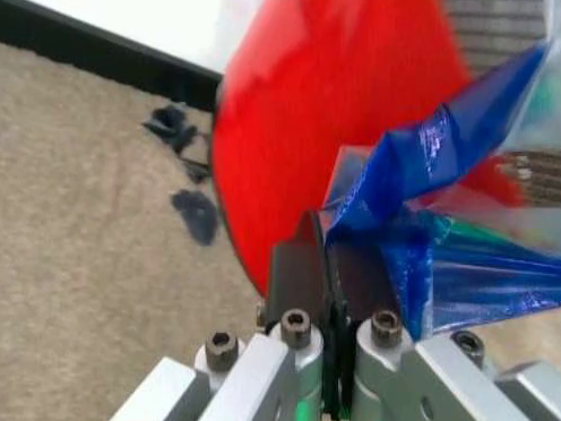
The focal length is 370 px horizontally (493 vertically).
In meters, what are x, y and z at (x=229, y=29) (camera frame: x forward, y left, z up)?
(0.449, 0.062, 0.163)

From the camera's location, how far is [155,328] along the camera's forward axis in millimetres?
354

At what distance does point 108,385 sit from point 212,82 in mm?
301

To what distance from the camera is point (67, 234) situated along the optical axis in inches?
14.03

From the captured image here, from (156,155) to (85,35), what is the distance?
12.7cm

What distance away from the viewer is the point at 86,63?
0.446 meters

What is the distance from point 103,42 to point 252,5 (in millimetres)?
178

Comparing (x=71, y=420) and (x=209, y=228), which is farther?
(x=209, y=228)

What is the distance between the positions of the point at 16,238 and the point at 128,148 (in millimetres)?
137

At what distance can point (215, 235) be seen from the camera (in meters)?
0.433

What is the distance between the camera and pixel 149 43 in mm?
449

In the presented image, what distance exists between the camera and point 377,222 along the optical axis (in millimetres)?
115

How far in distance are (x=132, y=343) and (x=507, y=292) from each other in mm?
318

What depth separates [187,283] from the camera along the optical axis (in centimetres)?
39.1

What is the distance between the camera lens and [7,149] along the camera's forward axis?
1.209 feet

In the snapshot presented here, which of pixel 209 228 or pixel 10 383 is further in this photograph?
pixel 209 228

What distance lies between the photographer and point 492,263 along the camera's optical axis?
109 millimetres

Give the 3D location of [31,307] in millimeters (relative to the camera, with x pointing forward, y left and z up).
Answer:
(314, 215, -63)

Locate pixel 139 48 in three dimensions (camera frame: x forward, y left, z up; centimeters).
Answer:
(44.7, 16.9, 14.6)

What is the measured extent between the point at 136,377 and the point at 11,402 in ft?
0.298
